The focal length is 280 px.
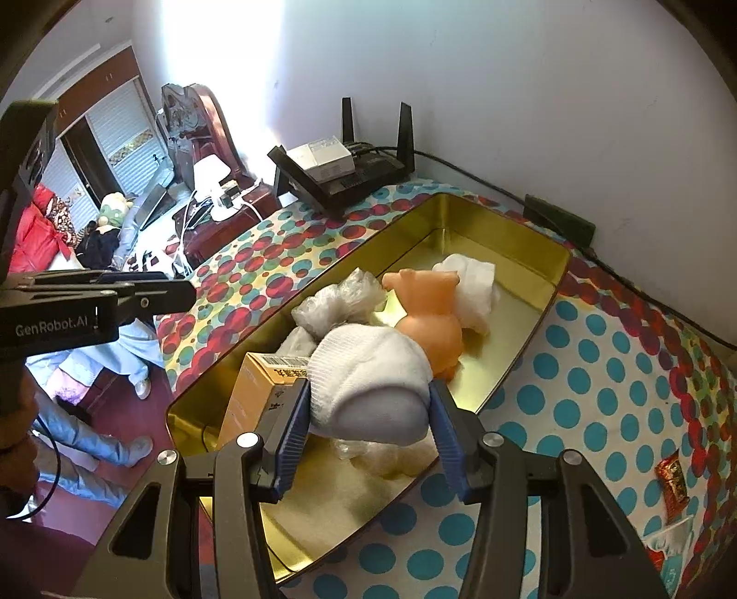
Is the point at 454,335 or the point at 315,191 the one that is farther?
the point at 315,191

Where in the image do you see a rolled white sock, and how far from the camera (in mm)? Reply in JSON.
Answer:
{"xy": [368, 377], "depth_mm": 103}

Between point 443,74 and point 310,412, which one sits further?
point 443,74

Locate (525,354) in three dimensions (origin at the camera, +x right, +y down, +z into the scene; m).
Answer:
(0.130, 0.034, 0.208)

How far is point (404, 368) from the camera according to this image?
0.108m

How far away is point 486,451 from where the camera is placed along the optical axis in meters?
0.068

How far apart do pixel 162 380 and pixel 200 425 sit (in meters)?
1.373

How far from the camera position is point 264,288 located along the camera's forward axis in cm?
30.8

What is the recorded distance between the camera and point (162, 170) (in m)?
1.756

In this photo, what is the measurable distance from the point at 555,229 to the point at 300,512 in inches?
15.24

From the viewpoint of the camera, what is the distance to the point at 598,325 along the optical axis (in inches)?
8.02

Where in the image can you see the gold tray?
(547,295)

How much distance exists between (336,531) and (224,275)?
0.320 metres

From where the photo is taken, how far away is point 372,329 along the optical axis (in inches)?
4.89

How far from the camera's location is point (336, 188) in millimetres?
353

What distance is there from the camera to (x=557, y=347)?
0.668 ft

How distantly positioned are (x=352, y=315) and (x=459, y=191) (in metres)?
0.253

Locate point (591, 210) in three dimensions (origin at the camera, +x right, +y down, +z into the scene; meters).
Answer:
(0.258, -0.119, 0.236)

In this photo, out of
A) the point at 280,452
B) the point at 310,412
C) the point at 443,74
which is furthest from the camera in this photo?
the point at 443,74
